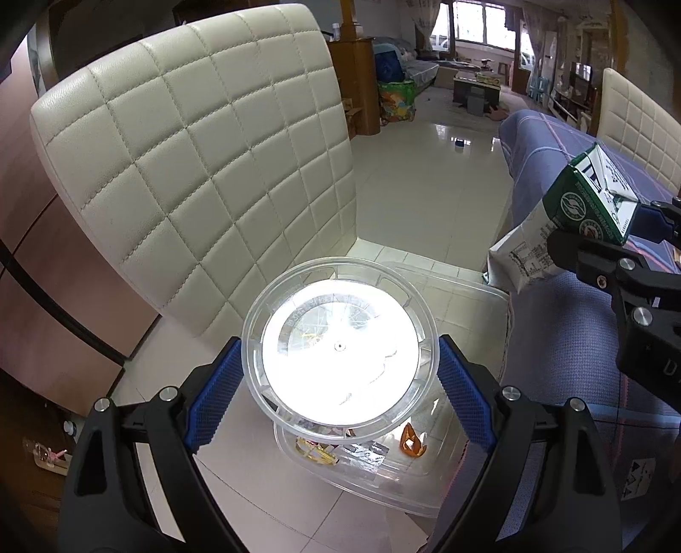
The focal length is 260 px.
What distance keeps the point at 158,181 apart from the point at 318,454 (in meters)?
0.280

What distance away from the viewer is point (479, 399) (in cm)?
6.8

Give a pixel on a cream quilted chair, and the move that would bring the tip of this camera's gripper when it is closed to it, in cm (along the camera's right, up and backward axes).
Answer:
[200, 170], offset (-13.7, 13.7, -9.0)

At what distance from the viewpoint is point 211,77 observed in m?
0.189

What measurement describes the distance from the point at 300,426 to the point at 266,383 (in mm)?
24

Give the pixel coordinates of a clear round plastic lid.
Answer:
(339, 347)

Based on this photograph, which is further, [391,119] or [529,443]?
[391,119]

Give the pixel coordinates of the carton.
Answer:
[566,221]

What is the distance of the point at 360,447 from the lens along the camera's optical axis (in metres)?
0.306

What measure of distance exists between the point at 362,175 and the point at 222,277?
4.933 ft

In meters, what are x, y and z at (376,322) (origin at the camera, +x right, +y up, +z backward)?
(0.017, -0.023, -0.120)

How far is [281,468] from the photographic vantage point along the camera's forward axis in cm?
64.9

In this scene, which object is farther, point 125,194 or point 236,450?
point 236,450

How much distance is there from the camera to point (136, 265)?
179 millimetres

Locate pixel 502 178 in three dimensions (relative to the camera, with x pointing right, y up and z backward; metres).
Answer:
(1.135, 0.666, -1.488)

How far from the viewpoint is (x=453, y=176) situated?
1521 millimetres

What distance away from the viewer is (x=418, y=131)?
79.19 inches

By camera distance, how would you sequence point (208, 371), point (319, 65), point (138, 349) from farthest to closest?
point (138, 349) → point (319, 65) → point (208, 371)

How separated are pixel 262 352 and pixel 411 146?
6.850 ft

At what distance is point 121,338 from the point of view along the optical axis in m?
0.896

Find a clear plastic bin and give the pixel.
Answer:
(451, 315)
